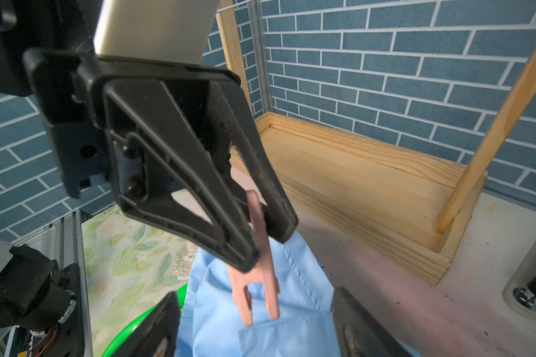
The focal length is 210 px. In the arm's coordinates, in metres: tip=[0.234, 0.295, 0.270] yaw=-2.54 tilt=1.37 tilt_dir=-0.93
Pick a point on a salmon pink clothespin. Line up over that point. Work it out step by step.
Salmon pink clothespin: at (260, 276)
Spot straight below the gripper: (252, 298)
Error right in the picture: about 0.006 m
Error up in the picture: about 0.005 m
Picture right, in the arm's axes = (cos(yaw), sin(yaw)) = (cos(-2.54), sin(-2.54)) = (-0.824, -0.566)
Picture up, in the arm's axes = (-sin(yaw), cos(yaw)) = (0.566, -0.824)
Move = error right * picture right + error up * picture up = 0.006 * (-0.824, -0.566) + 0.005 * (0.566, -0.824) = (-0.002, -0.008) m
New position = tip + move = (0.234, 0.295) + (-0.002, -0.008) = (0.232, 0.287) m
Distance to move = sqrt((-0.002)^2 + (-0.008)^2) = 0.008 m
Lined up to begin with (within 0.02 m)? 0.008 < 0.02, so yes
